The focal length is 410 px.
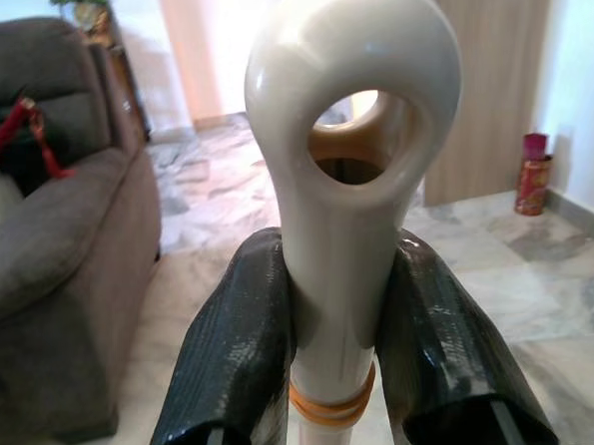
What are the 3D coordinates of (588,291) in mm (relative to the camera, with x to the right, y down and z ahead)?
(842, 200, 1163)

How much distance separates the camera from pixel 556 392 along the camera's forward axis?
896mm

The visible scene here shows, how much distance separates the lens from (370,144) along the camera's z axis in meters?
0.068

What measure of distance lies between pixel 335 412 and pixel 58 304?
0.847m

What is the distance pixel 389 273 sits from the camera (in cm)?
7.6

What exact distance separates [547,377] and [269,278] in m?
1.095

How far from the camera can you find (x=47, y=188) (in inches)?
37.35

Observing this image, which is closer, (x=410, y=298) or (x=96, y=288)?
(x=410, y=298)

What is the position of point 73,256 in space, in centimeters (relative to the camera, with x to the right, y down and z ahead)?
(-44.0, 6.8, 80.2)

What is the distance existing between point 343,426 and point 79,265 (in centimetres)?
83.6

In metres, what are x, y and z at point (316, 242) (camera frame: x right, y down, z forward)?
(0.003, 0.003, 0.066)

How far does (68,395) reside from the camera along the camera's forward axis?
0.858m

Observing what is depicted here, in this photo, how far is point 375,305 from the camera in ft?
0.258

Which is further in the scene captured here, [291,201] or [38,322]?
[38,322]

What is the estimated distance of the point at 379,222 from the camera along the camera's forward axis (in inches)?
2.51

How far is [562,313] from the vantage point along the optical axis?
3.617ft

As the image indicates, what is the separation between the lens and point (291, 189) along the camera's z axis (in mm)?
63

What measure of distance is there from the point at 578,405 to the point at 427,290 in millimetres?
1056

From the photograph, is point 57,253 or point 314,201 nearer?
point 314,201

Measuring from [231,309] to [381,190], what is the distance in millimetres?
30

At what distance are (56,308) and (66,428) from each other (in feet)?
1.019
